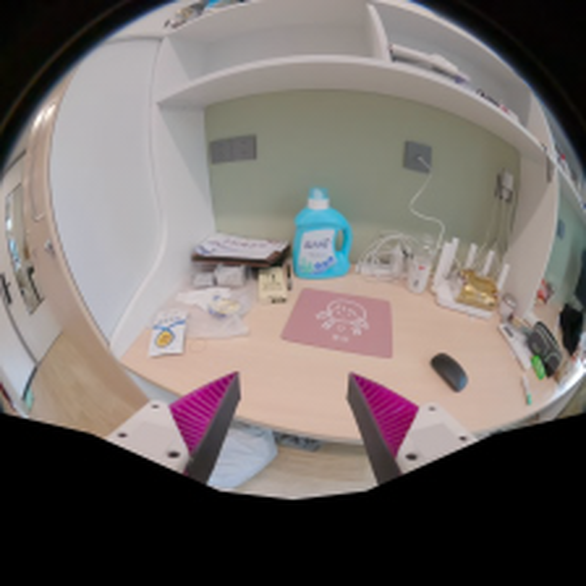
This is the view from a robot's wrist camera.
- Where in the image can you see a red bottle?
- I'd need a view that shows the red bottle, and this one doesn't.
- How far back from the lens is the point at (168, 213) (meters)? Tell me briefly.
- Maybe 0.57 metres.
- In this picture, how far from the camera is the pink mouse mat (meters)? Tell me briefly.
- Estimated at 0.56 metres.
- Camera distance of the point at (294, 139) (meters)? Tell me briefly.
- Around 0.60 metres.
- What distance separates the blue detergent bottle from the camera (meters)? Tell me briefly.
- Approximately 0.64 metres.
